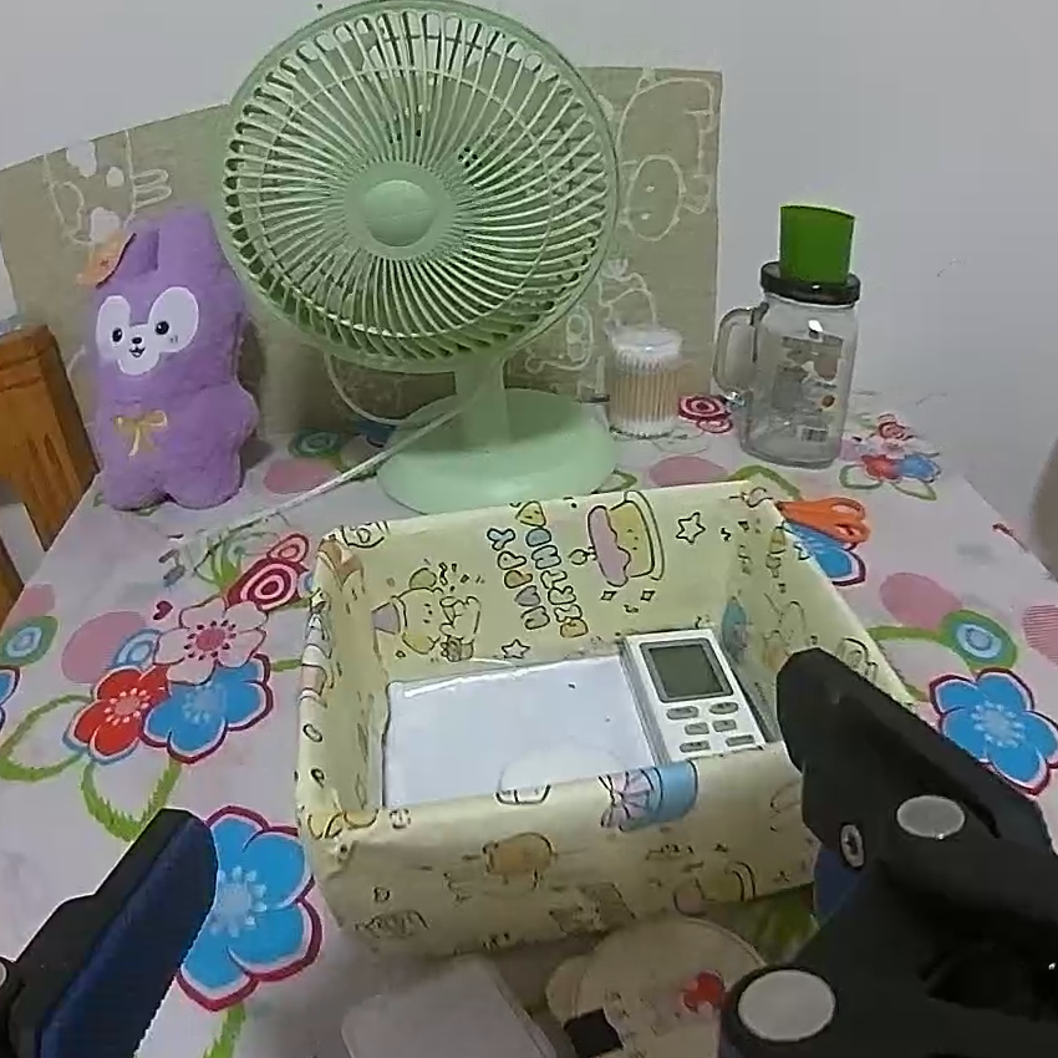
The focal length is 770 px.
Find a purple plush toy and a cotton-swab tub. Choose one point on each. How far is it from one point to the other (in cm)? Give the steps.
Purple plush toy: pixel (167, 359), depth ≈ 48.7 cm
Cotton-swab tub: pixel (642, 377), depth ≈ 55.1 cm
Offset in the image plane ≈ 34.3 cm
Depth offset = 55.1 − 48.7 = 6.4 cm
Total distance = √(offset in the image plane² + depth offset²) = √(34.3² + 6.4²) = 34.9 cm
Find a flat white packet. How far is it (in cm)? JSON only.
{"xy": [503, 732], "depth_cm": 34.6}
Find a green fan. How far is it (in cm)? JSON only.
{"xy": [416, 234], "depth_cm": 34.4}
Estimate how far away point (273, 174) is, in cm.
33.3
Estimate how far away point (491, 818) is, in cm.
20.5
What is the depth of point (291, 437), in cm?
61.6
